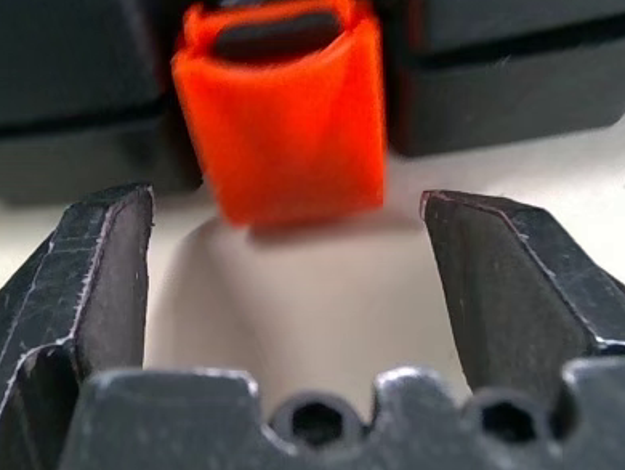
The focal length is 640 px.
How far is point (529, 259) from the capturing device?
76mm

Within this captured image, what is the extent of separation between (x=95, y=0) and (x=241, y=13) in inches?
0.76

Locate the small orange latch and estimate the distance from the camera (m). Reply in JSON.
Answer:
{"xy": [286, 109], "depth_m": 0.083}

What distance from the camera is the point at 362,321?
0.102m

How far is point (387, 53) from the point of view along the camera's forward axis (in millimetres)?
93

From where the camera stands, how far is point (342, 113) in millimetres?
85

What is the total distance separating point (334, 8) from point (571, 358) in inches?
2.00

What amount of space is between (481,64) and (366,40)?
20 mm

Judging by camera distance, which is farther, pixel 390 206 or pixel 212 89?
pixel 390 206

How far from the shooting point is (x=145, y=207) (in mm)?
104

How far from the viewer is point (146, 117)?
0.091 m

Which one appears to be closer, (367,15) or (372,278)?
(367,15)

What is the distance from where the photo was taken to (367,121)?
0.287 ft

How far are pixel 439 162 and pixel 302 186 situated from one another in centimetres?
3.2

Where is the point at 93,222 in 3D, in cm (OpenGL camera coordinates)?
(-2.9, 0.2, -8.3)

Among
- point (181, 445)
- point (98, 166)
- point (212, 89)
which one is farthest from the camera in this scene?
point (98, 166)

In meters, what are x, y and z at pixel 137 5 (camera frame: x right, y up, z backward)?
(-0.022, 0.030, -0.078)

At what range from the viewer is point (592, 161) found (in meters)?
0.112
